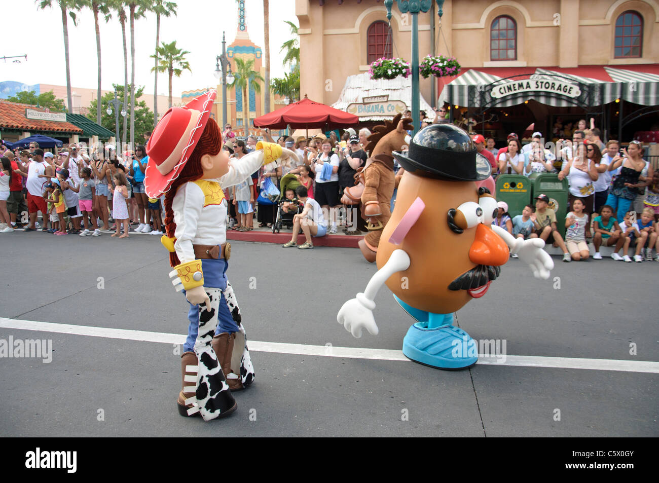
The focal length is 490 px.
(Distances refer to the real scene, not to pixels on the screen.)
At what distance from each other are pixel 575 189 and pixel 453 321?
199 inches

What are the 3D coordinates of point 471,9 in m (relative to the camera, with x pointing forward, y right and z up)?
(16.97, 4.90, 8.04)

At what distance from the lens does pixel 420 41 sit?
55.4ft

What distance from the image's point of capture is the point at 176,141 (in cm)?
301

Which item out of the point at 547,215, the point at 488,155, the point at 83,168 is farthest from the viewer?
the point at 83,168

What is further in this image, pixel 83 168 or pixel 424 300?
pixel 83 168

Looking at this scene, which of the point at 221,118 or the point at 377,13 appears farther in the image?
the point at 221,118

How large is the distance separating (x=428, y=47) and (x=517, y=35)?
313 centimetres

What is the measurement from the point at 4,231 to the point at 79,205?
2.14 meters

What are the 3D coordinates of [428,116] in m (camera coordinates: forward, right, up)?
(16.19, 3.27, 4.12)

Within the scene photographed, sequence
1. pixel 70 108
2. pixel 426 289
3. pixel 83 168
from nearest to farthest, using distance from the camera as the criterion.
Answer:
pixel 426 289 < pixel 83 168 < pixel 70 108

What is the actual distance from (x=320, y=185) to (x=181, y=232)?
23.1ft

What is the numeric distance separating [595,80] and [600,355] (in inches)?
491

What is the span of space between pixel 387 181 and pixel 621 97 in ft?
31.1

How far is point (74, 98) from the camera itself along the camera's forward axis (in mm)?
68125

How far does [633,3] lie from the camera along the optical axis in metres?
16.4

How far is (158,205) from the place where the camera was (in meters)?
10.6

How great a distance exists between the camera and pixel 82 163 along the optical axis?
1214 centimetres

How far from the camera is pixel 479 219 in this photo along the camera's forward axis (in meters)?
3.67

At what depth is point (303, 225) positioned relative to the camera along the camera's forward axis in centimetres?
894

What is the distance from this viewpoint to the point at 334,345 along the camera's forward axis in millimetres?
4453

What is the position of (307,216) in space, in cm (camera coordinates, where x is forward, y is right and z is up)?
(905, -41, 46)

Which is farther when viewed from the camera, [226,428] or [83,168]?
[83,168]
